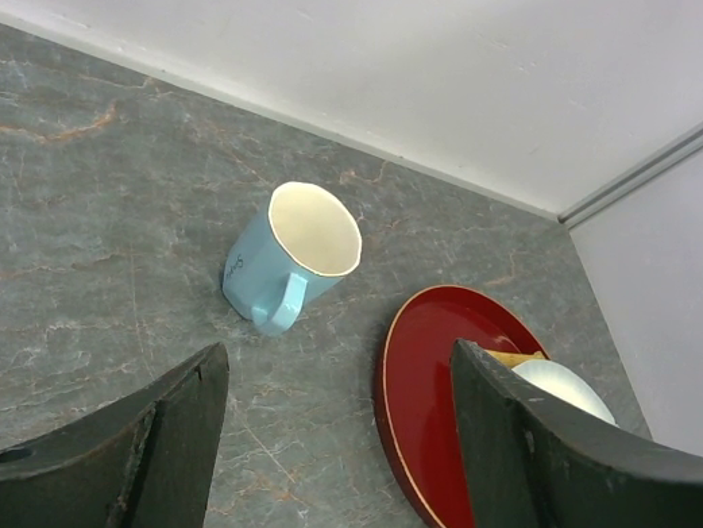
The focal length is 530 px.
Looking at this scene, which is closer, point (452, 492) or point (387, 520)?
point (387, 520)

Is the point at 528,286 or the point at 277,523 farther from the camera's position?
the point at 528,286

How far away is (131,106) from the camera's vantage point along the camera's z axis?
1.640ft

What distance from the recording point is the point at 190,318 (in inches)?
16.78

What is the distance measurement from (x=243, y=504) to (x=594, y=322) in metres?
0.655

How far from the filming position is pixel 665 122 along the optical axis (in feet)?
2.640

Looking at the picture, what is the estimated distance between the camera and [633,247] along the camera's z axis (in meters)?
0.884

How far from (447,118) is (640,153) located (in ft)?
1.217

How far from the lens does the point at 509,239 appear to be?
79.9cm

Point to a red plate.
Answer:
[445,396]

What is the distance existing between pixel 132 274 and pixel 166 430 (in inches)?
13.81

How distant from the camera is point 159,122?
0.510 m

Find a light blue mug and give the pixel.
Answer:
(290, 251)

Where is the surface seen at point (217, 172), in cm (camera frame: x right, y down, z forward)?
(-13.1, -9.0, 52.2)

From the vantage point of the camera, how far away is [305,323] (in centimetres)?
49.4

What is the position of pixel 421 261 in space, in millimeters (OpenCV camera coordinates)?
(85, -3, 646)

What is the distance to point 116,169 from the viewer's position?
1.494 ft

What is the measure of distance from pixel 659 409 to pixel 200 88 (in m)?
0.790

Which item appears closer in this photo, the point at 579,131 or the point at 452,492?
the point at 452,492
